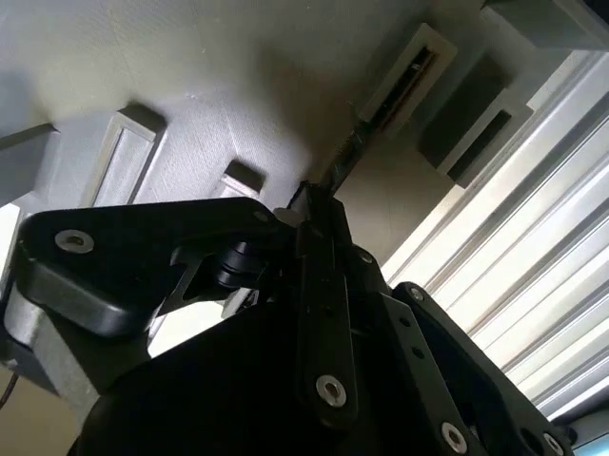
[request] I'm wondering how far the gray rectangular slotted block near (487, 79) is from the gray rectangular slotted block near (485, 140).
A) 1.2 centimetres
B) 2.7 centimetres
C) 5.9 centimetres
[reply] B
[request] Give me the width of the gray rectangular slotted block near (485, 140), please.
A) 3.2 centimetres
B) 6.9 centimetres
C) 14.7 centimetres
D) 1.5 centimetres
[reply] D
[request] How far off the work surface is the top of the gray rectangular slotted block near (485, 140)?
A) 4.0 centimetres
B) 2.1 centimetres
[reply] B
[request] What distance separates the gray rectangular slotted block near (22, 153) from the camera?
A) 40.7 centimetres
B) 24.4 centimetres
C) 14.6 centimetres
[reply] C
